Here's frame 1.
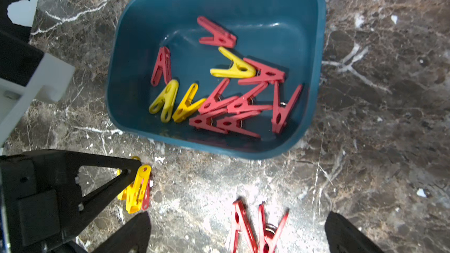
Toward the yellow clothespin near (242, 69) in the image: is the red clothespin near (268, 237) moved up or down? up
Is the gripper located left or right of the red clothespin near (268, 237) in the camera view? left
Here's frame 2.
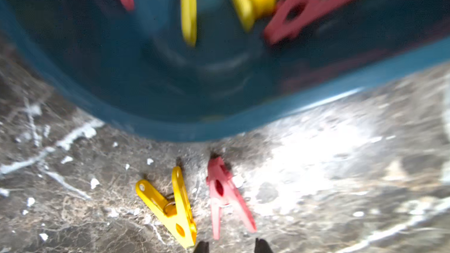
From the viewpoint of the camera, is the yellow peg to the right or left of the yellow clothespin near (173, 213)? right
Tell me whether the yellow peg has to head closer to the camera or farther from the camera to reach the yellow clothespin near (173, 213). farther
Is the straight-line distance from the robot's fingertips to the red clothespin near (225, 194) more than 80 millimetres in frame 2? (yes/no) no
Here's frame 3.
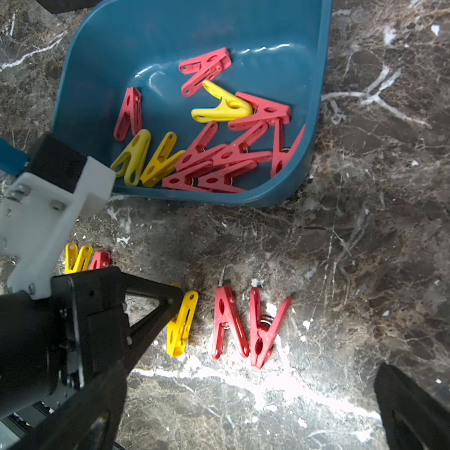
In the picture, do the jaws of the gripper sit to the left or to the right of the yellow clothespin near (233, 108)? right
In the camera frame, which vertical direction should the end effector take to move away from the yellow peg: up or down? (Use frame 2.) down
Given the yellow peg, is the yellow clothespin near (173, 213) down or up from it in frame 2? down
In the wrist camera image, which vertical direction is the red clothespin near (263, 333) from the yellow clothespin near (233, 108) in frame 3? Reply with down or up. down
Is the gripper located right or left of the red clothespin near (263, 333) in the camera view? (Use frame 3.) left
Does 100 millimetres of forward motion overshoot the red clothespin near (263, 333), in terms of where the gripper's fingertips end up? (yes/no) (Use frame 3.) yes
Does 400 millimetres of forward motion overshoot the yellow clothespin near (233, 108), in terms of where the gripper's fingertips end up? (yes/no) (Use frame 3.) yes
